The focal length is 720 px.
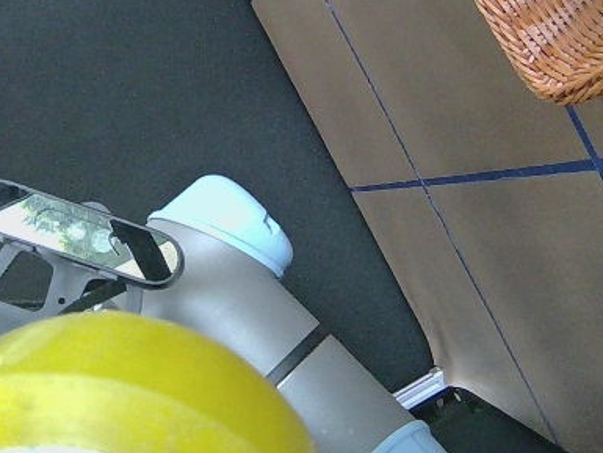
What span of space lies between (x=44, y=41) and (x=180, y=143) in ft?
1.04

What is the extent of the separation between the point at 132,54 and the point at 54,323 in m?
1.28

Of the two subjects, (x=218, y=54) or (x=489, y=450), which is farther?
(x=218, y=54)

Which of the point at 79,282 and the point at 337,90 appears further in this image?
the point at 337,90

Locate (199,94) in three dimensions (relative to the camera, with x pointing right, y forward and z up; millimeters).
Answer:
(-193, 1352, 249)

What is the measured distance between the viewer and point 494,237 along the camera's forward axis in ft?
2.82

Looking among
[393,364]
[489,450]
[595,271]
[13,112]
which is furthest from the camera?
[393,364]

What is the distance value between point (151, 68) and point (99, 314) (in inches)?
49.82

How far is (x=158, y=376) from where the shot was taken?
0.11 metres

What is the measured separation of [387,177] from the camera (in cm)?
112.3

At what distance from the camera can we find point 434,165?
0.91 metres

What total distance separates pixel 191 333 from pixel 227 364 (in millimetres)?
11

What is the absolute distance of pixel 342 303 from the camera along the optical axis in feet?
4.59

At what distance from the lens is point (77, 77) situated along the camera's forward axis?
1318 millimetres

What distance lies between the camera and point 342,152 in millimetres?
1297

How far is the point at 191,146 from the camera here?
1352mm

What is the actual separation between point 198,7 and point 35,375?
132.6 centimetres

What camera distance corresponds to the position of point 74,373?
4.20 inches

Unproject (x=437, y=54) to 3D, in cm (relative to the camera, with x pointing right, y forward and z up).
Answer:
(13.8, 74.0, 17.5)

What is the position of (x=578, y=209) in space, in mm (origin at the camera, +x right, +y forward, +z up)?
(241, 652, 16)

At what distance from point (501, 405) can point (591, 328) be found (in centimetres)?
46.8

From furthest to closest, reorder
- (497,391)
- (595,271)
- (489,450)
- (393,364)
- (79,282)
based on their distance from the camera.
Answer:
(393,364) > (497,391) > (489,450) > (595,271) > (79,282)
